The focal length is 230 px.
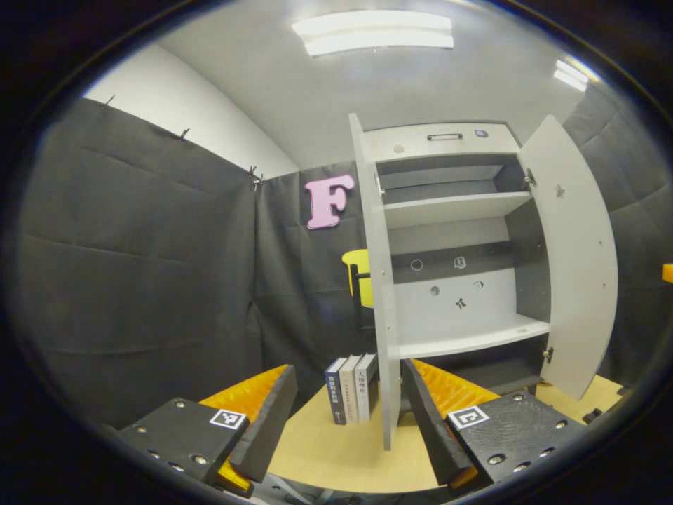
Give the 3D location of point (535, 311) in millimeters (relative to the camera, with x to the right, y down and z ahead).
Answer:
(409, 138, 310)

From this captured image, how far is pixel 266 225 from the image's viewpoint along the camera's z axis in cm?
100.8

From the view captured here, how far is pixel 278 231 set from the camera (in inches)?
38.73

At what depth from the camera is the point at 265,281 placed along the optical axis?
0.981m

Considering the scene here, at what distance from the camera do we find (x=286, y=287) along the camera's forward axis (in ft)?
3.098

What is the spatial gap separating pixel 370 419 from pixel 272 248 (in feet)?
2.744

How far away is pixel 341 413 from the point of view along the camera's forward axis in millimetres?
334

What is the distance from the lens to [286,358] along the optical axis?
0.931 meters

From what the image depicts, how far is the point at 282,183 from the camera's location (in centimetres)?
100.9

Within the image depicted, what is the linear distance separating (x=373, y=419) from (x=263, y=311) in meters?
0.773

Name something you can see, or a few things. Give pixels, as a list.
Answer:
- shoe cabinet (453,210)
- slim bar handle (445,137)

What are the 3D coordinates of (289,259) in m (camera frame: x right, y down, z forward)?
(-0.202, 0.032, 0.954)

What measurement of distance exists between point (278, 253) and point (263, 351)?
55.7 centimetres

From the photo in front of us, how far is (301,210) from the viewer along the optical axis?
3.123 ft

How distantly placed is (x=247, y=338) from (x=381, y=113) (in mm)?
1201
